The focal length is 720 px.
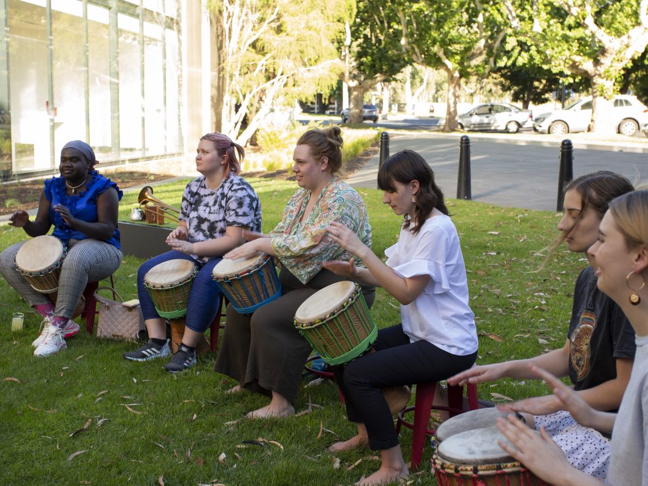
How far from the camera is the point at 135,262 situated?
8.33 meters

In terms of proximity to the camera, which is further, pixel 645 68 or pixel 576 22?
pixel 645 68

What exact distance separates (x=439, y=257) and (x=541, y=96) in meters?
52.9

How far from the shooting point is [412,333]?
12.1 ft

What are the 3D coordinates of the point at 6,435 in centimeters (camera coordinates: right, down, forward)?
(-182, 110, 414)

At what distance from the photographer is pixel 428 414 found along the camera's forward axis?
3.63m

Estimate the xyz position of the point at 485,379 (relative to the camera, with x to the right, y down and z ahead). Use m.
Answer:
(0.65, 0.55, 2.90)

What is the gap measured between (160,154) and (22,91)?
21.0 feet

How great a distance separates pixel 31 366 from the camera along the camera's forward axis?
5267mm

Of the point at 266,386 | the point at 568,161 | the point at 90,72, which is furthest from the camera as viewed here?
the point at 90,72

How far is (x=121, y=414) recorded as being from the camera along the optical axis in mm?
4463

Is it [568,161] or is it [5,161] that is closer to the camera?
[568,161]

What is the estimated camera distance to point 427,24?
3582 centimetres

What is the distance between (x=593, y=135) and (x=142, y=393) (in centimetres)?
2785

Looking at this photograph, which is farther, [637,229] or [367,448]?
[367,448]

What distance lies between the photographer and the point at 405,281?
3514 millimetres

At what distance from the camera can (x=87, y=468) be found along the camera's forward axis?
3.77 meters

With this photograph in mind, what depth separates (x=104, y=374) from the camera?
5103 mm

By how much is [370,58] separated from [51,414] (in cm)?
3736

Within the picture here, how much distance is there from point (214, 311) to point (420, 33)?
1319 inches

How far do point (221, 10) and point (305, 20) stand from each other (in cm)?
266

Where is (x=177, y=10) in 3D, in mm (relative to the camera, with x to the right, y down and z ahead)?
(-4292, -6800, 21135)

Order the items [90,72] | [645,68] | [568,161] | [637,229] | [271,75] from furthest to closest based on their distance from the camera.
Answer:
[645,68], [271,75], [90,72], [568,161], [637,229]
